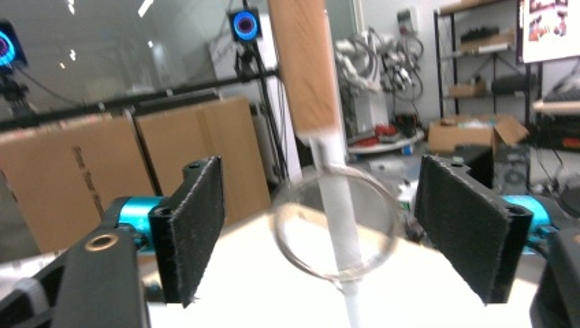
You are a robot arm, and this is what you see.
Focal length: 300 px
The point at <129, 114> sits 1.89 metres from the camera.
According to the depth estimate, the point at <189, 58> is 2.63 metres from the camera.
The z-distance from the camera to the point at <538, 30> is 1.30 metres.
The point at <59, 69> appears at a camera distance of 2.19 metres.
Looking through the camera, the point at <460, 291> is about 0.41 metres away.
